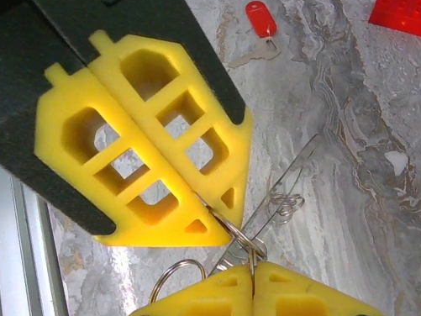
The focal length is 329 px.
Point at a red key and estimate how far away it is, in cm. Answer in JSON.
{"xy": [259, 18], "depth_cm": 33.4}
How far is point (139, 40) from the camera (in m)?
0.071
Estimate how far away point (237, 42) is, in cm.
32.8
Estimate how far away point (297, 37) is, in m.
0.328
